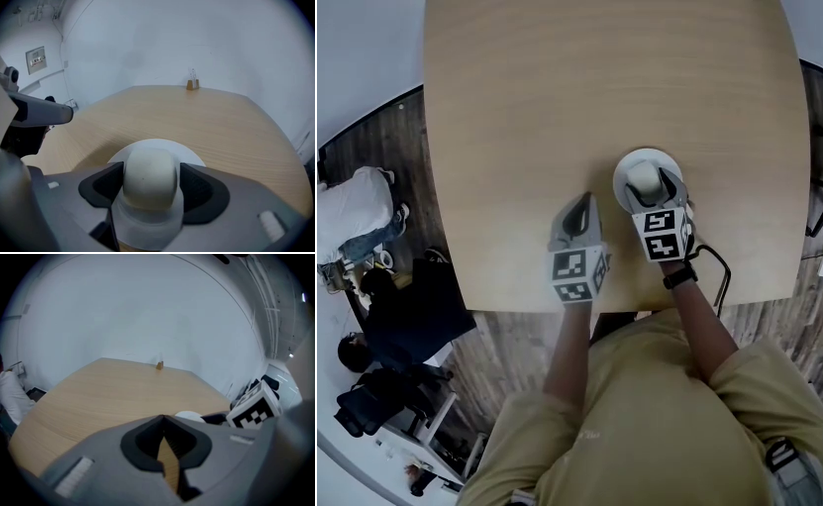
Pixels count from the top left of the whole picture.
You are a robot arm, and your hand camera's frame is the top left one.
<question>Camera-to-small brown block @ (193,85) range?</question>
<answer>I'd estimate 0.413 metres.</answer>
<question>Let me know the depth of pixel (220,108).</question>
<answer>Depth: 0.246 metres.</answer>
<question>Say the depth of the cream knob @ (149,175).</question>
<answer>Maybe 0.068 metres.</answer>
